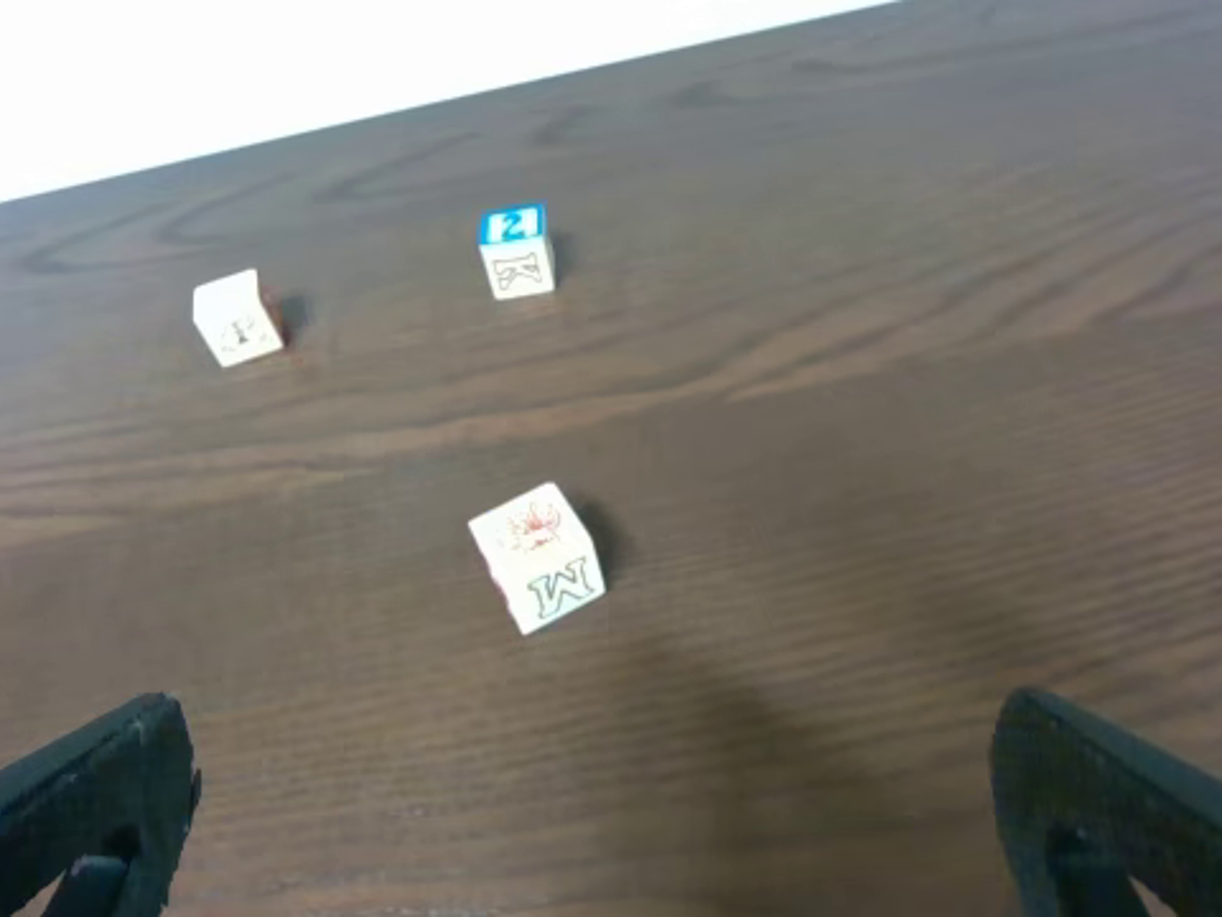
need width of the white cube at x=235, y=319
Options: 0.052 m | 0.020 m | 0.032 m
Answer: 0.032 m
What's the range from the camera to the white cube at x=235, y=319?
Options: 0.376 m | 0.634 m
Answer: 0.376 m
